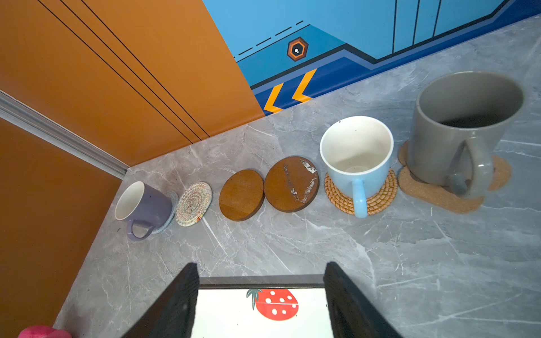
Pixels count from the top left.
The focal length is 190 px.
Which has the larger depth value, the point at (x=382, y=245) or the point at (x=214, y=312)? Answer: The point at (x=214, y=312)
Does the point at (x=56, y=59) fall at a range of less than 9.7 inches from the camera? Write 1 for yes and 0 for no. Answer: 0
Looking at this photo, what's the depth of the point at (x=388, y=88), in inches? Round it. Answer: 15 inches
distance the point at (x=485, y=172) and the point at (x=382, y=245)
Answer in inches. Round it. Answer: 5 inches
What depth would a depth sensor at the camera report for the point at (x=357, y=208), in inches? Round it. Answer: 8 inches
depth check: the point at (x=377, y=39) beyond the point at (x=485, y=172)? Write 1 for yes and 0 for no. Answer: 1
